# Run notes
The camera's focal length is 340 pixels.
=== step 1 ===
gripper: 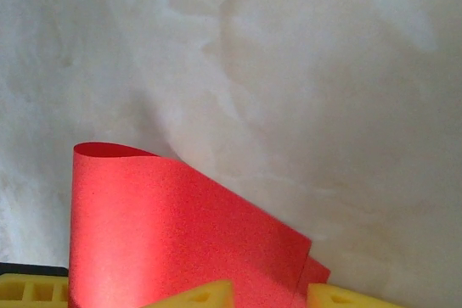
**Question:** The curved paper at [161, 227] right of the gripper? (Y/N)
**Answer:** N

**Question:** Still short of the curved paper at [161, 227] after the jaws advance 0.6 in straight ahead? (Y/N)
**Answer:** Y

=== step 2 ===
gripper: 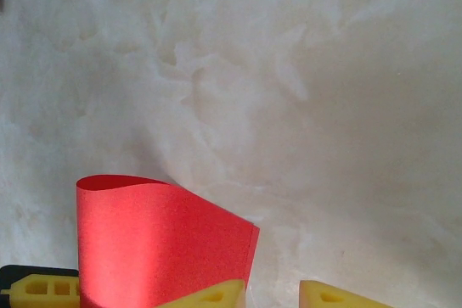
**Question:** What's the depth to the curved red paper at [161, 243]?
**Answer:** 6.5 in

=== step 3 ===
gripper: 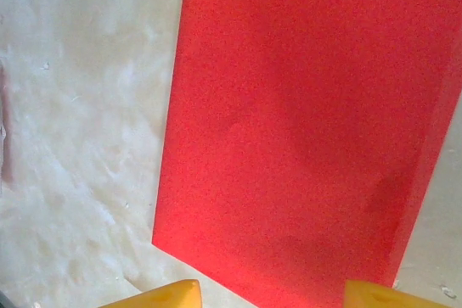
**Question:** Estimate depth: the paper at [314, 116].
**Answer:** 4.1 in

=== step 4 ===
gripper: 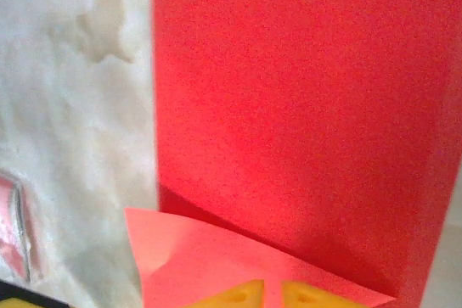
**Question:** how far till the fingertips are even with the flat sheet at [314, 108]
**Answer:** 0.5 in

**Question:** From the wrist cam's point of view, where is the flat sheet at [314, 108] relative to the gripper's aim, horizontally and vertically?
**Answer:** right 0.4 in, up 2.0 in

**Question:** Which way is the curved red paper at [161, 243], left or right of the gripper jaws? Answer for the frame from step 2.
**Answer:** left

